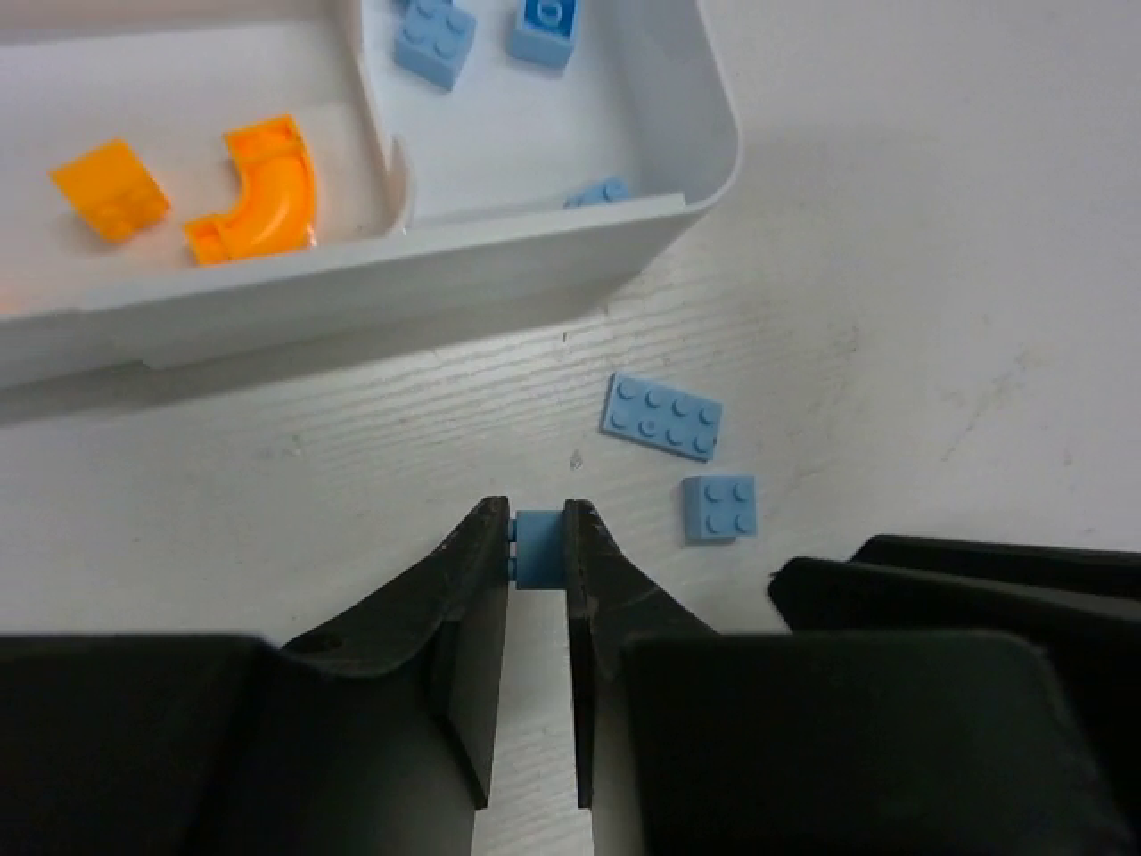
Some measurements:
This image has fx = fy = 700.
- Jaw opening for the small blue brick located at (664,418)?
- Somewhere near 1.6 centimetres.
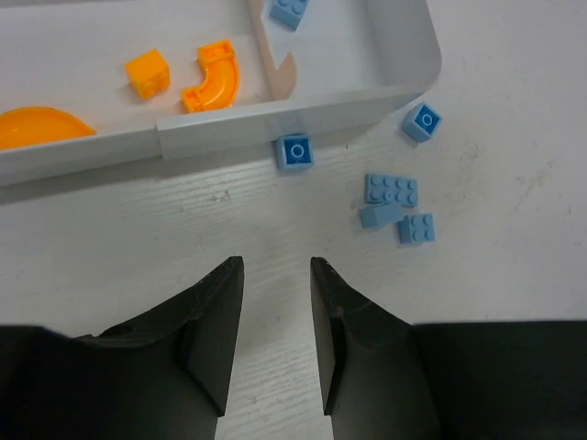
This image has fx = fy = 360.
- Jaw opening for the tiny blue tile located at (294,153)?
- Somewhere near 1.8 centimetres.
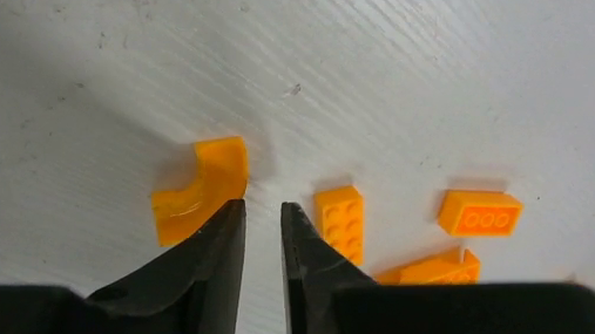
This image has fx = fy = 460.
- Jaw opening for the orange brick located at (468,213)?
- Somewhere near 1.9 centimetres.
